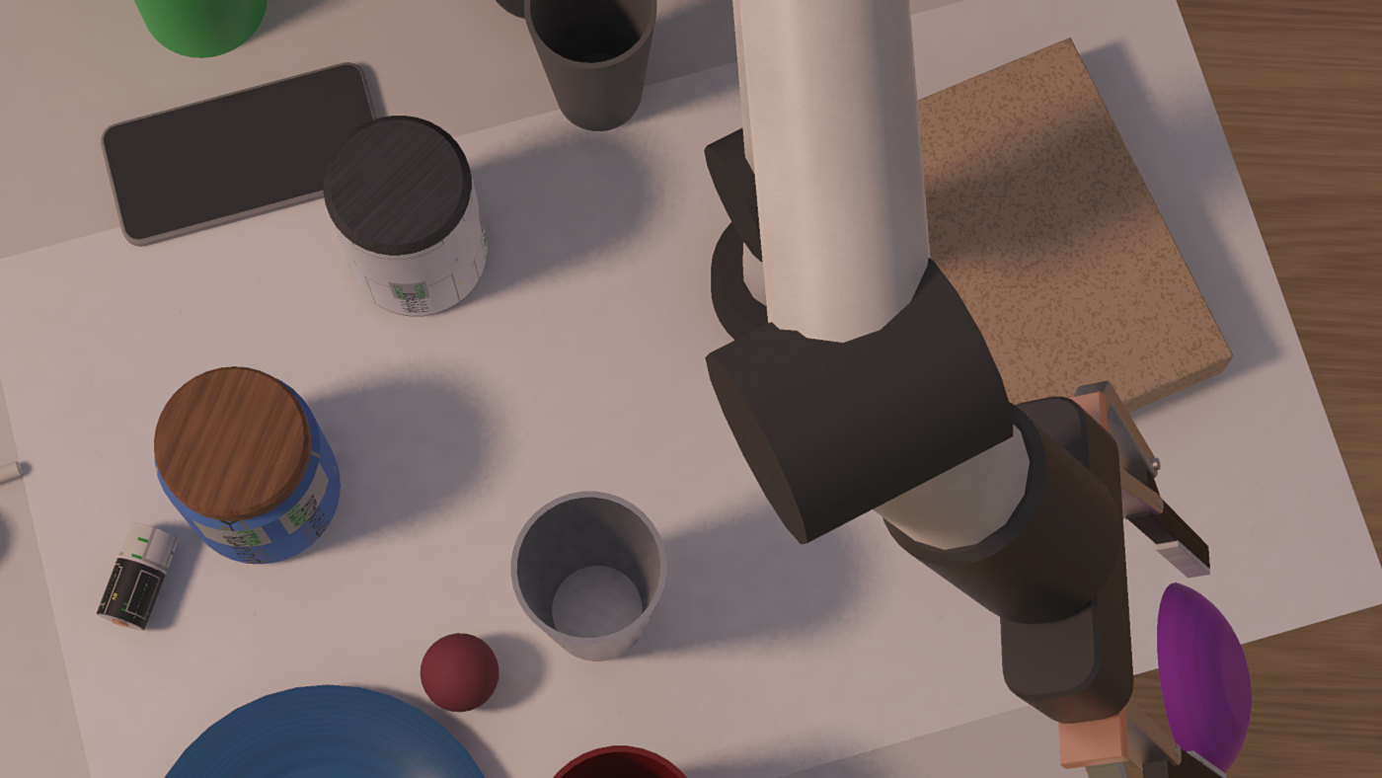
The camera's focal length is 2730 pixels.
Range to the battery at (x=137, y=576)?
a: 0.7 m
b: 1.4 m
b
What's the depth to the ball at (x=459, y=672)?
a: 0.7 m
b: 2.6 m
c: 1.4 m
c
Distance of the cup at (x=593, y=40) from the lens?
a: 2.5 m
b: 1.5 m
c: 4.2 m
b
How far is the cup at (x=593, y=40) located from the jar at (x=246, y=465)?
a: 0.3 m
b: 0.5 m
a
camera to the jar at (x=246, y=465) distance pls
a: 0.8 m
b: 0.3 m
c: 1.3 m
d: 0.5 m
c
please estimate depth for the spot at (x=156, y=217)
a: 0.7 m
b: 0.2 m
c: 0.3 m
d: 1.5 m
d
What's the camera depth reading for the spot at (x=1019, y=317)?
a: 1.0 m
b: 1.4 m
b
